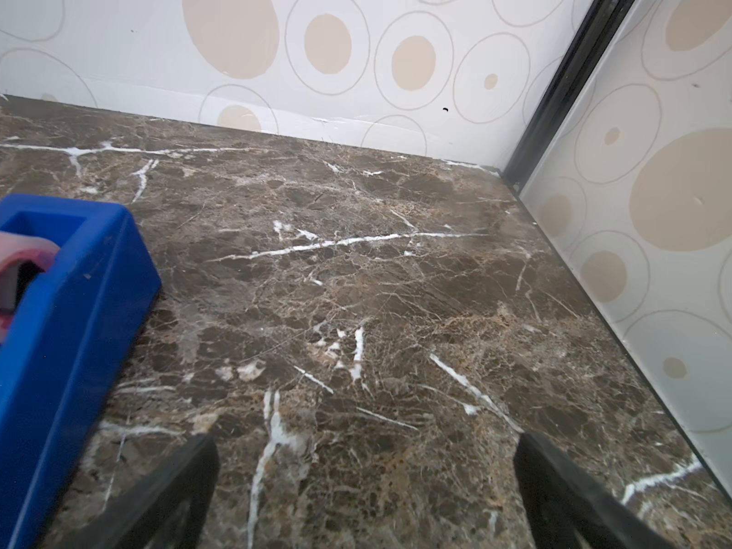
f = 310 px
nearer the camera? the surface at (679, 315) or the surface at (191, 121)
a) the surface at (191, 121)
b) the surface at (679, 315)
b)

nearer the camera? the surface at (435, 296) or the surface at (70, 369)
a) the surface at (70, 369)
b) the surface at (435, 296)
a)

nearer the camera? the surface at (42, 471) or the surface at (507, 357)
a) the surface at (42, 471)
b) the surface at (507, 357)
a)

